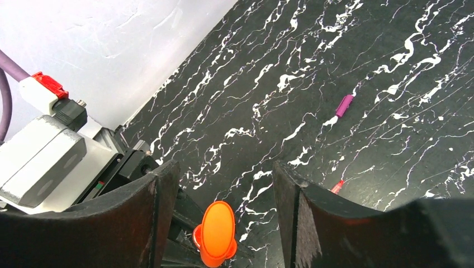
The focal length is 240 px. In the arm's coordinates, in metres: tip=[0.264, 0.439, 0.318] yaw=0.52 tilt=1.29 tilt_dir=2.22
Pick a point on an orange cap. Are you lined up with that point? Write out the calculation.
Orange cap: pixel (214, 233)
Going straight down, the gripper lands at: (303, 208)
Error right in the image: about 0.004 m
Error up in the image: about -0.039 m
Image right, in the arm's axes = (cos(yaw), sin(yaw)) = (cos(0.52), sin(0.52)) = (0.868, 0.497)
Image up, in the arm's axes = (-sin(yaw), cos(yaw)) = (-0.497, 0.868)
Move = error right * image right + error up * image up = 0.004 * (0.868, 0.497) + (-0.039) * (-0.497, 0.868) = (0.023, -0.032) m
Goal = tip + move = (0.264, 0.439) + (0.023, -0.032) = (0.287, 0.407) m
Distance to move = sqrt(0.023^2 + (-0.032)^2) = 0.039 m
Lined up (within 0.02 m)? 0.039 >= 0.02, so no
